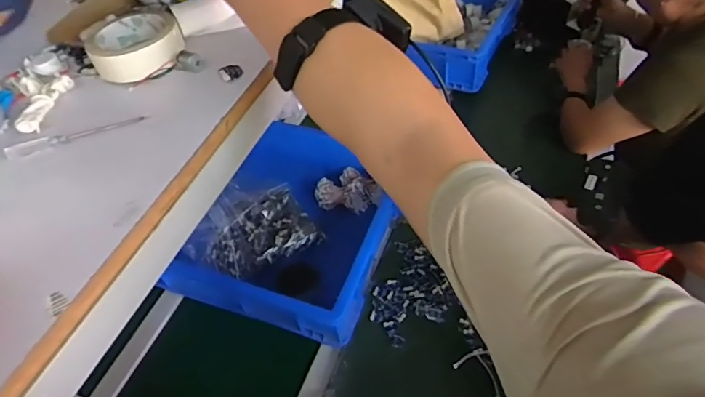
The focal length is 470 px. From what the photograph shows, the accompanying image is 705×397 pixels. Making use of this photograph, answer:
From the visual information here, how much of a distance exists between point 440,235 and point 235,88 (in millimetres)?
268

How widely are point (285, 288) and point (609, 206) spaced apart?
59.5 cm

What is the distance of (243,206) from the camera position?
3.203ft

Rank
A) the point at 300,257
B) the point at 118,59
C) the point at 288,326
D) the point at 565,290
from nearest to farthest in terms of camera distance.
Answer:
the point at 565,290
the point at 118,59
the point at 288,326
the point at 300,257

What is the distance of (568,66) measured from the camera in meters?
1.217

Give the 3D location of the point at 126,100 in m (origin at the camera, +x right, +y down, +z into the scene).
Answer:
(-0.224, -0.097, 0.470)

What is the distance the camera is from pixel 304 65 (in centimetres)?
37.0

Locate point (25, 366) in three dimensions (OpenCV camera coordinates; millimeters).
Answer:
(-206, 106, 298)

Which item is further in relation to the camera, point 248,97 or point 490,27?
point 490,27

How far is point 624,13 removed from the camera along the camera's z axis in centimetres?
118.8

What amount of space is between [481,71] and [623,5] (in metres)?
0.417

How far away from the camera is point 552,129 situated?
3.794ft

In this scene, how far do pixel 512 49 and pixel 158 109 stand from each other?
126.3 centimetres

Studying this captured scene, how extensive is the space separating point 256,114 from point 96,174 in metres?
0.157

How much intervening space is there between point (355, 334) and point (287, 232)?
249 mm

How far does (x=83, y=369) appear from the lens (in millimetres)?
349

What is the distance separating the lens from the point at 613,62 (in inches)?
53.77

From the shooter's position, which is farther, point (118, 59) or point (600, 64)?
point (600, 64)

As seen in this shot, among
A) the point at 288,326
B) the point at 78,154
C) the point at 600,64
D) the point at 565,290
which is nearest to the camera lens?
the point at 565,290

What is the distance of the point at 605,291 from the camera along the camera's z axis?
0.262 meters

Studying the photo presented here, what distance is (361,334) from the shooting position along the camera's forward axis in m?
0.844

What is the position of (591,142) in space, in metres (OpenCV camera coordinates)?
(0.587, -0.138, 1.160)

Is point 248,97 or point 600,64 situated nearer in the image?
point 248,97
